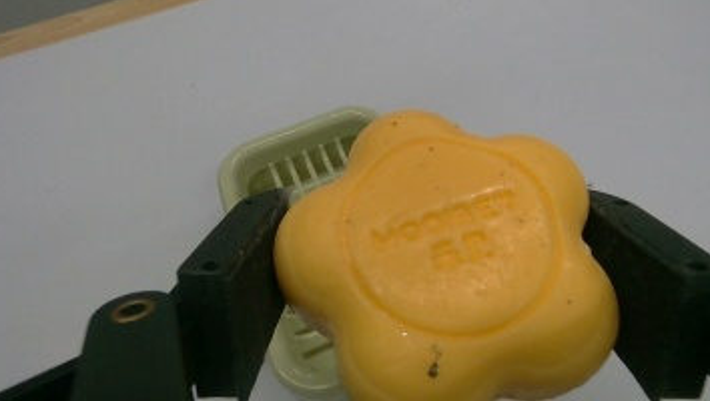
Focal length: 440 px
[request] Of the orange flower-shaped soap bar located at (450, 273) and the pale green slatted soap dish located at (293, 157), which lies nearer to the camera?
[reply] The orange flower-shaped soap bar.
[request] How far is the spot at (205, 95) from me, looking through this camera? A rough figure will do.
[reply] 28 cm.
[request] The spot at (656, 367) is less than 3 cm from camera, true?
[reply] No.
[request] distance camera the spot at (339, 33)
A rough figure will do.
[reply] 29 cm.
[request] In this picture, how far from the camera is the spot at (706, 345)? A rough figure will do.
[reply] 6 cm.
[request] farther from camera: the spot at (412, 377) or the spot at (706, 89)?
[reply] The spot at (706, 89).
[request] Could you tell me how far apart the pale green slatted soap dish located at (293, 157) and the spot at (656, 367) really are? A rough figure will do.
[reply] 18 cm.
